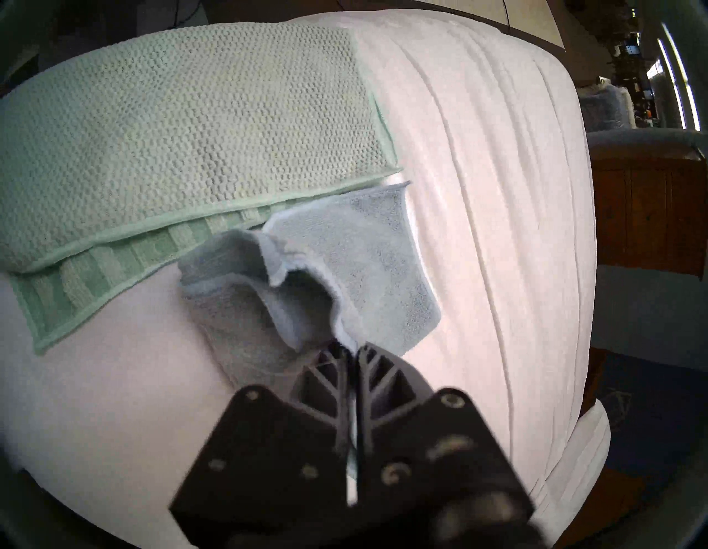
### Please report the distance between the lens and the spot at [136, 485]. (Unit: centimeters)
The spot at [136, 485] sits about 12.4 centimeters away.

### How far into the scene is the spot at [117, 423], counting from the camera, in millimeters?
121 millimeters.

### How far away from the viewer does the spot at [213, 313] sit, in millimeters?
Its depth is about 129 millimeters.

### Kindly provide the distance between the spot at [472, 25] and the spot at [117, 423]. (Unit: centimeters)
roughly 59.1 centimeters

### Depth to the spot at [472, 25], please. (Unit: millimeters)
The spot at [472, 25] sits about 335 millimeters away.

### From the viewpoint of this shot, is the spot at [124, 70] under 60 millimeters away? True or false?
false

